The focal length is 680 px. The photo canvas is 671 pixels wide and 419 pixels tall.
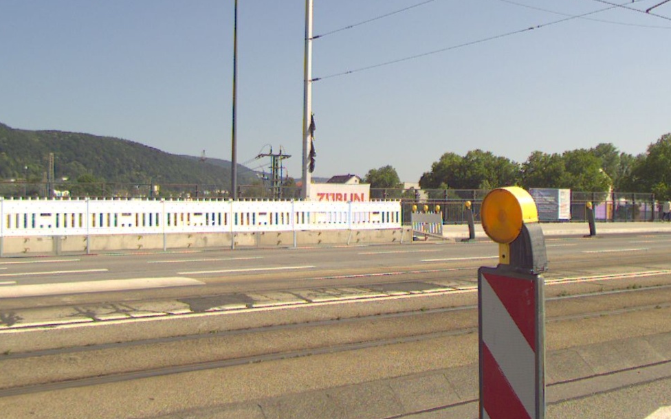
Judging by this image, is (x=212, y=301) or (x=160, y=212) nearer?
(x=212, y=301)

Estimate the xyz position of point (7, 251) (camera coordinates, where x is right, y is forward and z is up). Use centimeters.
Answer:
(-842, 1703, -104)

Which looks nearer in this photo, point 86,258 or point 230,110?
point 86,258

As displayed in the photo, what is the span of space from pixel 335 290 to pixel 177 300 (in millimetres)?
2025

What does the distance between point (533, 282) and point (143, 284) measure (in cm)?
538

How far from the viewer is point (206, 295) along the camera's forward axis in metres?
8.16

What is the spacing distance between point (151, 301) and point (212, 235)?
500 inches

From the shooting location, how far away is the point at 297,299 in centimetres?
777

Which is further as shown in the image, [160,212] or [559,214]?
[559,214]

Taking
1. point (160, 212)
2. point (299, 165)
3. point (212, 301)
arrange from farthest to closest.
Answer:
point (299, 165) → point (160, 212) → point (212, 301)

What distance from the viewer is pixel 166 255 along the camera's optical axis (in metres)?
16.0

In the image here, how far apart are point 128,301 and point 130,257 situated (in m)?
8.26

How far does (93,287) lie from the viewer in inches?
348

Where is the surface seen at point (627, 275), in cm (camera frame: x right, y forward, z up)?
(445, 1062, -97)

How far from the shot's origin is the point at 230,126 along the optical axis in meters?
24.5

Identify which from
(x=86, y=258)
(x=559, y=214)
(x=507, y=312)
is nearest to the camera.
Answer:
(x=507, y=312)

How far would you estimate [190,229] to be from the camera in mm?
19873

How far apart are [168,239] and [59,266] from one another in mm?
6339

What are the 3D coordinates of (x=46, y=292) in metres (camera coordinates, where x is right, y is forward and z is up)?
(-3.63, 8.35, -0.99)

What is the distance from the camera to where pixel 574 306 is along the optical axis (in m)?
7.84

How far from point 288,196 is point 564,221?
19262 mm

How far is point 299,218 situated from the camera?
72.0ft

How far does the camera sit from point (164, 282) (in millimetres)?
9295
